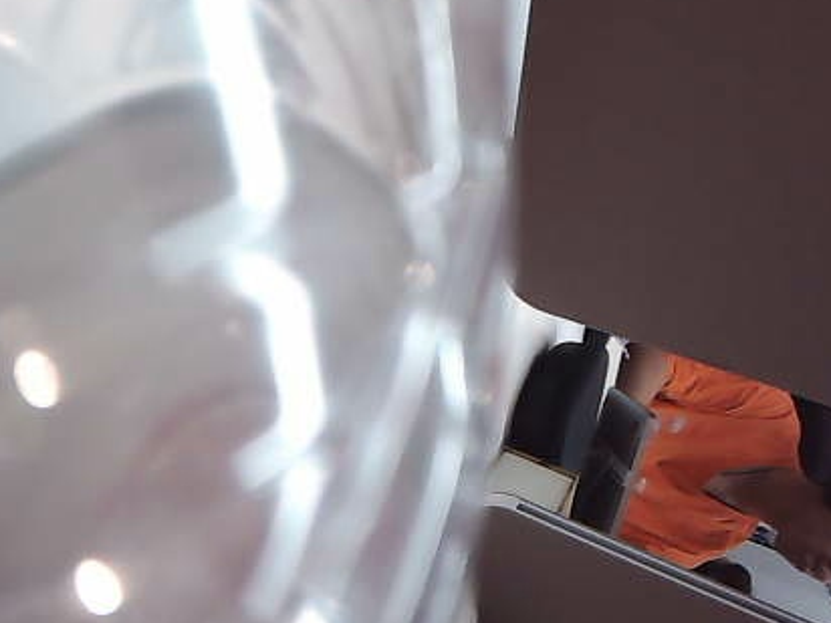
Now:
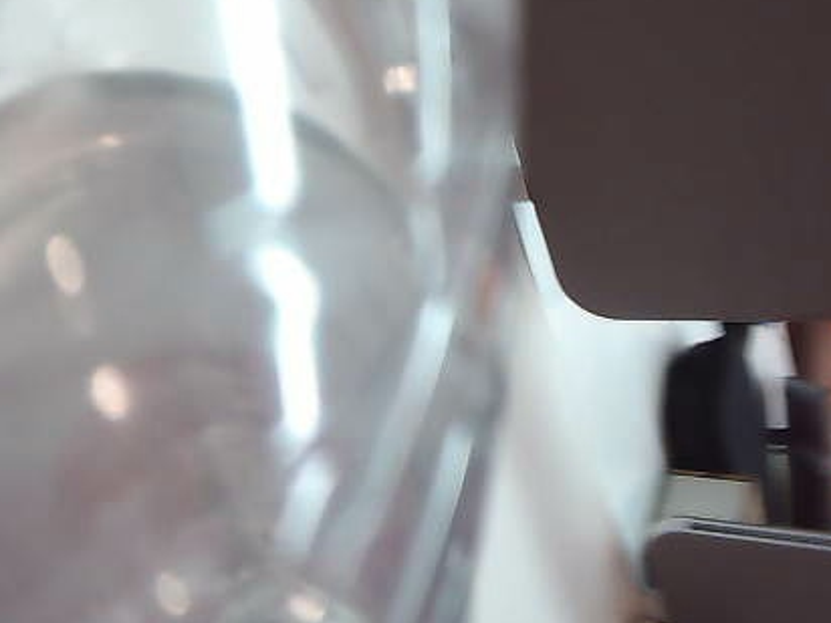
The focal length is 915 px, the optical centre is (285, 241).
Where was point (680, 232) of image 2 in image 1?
[632, 251]
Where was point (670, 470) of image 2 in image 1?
[506, 449]
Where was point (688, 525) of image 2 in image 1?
[514, 504]
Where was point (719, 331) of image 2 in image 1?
[587, 336]
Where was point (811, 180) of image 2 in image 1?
[774, 245]
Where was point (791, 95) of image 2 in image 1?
[793, 162]
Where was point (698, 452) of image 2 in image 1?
[538, 439]
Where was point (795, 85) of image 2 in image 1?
[801, 155]
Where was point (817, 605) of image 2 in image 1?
[606, 605]
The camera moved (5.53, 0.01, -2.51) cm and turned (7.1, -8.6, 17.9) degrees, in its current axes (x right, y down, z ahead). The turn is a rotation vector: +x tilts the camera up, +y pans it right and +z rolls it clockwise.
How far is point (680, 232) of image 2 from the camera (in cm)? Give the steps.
In image 1: (632, 251)
Lens distortion: small
With the camera's turn undone = (632, 251) rotated by (-7.1, 8.6, -17.9) degrees = (802, 230)
Shift in x = 802 − 680 = 122 px
Pixels from centre = 802 − 285 = 517 px
Depth = (focal length × move right − pixels from centre × move ahead) / shift = (915 × 5.53 − 517 × (-2.51)) / 122 = (5059.95 − (-1297.67)) / 122 = 6357.62 / 122 = 52.1 cm
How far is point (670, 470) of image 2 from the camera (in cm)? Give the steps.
In image 1: (506, 449)
Lens distortion: small
With the camera's turn undone = (506, 449) rotated by (-7.1, 8.6, -17.9) degrees = (744, 477)
Shift in x = 744 − 670 = 74 px
Pixels from centre = 744 − 285 = 459 px
Depth = (focal length × move right − pixels from centre × move ahead) / shift = (915 × 5.53 − 459 × (-2.51)) / 74 = (5059.95 − (-1152.09)) / 74 = 6212.04 / 74 = 83.9 cm
